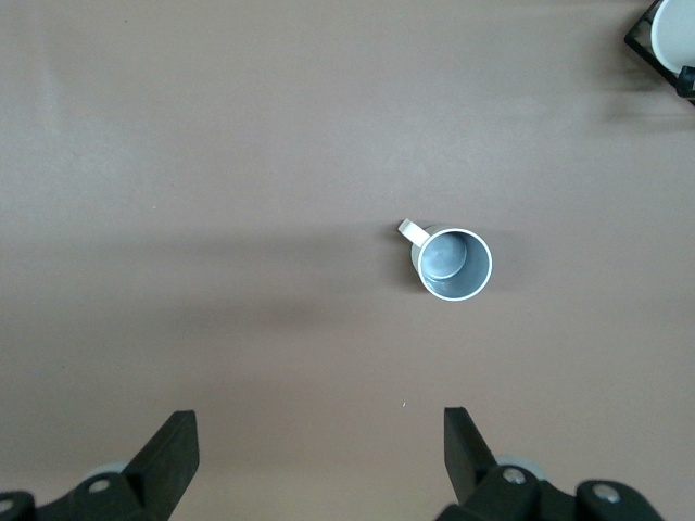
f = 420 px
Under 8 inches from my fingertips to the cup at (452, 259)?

no

